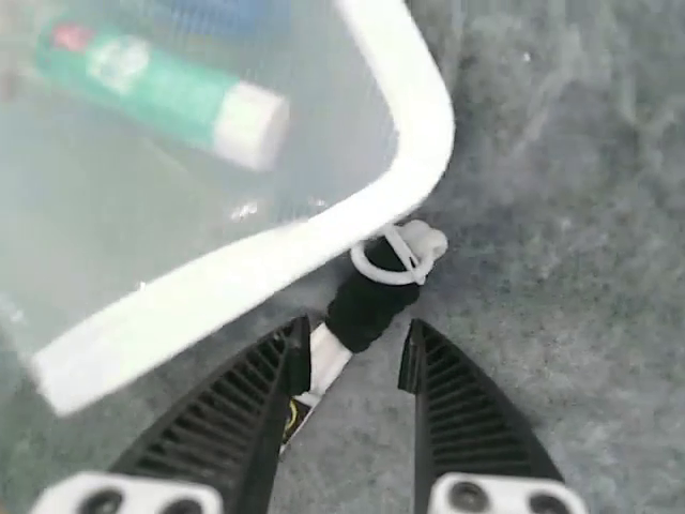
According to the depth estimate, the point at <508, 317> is 15 centimeters from the camera.
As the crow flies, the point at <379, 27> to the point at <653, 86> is 8 centimeters.
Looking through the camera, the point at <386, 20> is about 12 centimeters away.
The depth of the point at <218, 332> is 15 centimeters.
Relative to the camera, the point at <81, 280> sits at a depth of 15 centimeters.
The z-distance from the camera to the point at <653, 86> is 13 centimeters.
